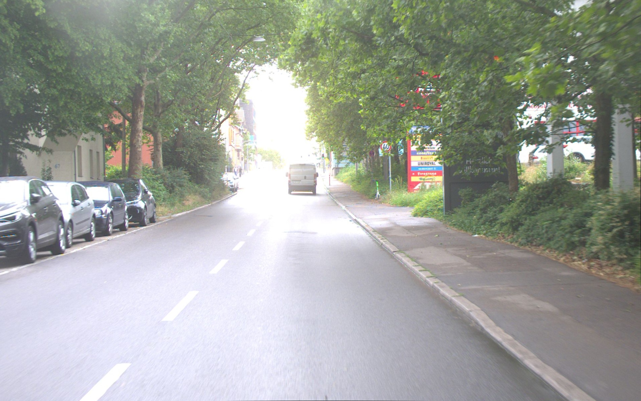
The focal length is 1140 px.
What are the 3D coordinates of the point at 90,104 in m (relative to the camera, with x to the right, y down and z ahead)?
(-8.43, -3.40, 42.39)

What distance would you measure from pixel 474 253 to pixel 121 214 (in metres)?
12.7

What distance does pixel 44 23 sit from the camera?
38.1m

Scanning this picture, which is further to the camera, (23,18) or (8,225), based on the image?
(23,18)

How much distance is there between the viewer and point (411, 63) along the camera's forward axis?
2813 cm

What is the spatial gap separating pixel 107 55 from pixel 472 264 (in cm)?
2293

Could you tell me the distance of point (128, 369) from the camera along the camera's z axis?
363 inches

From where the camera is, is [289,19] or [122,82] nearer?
[122,82]

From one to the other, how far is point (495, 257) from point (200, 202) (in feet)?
109

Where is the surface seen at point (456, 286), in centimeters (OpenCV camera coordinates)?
(186, 121, 1544)

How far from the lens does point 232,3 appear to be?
53.9 metres

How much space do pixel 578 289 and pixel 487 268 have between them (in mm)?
3488

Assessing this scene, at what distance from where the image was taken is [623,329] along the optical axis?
11.0m

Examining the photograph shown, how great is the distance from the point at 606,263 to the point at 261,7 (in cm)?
3915

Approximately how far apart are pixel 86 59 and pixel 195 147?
65.6 feet

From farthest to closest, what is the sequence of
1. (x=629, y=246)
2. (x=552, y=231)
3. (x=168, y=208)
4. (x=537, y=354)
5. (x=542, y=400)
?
(x=168, y=208)
(x=552, y=231)
(x=629, y=246)
(x=537, y=354)
(x=542, y=400)

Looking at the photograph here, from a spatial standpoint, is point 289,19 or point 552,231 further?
point 289,19

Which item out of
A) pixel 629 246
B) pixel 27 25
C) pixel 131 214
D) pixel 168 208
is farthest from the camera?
pixel 168 208

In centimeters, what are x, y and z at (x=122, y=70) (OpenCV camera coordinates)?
(-664, -422, 3873)

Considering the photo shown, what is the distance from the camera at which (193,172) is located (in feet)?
168

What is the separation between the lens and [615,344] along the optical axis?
10097mm

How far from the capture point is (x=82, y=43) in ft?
134

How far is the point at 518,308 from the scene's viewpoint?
41.6 feet
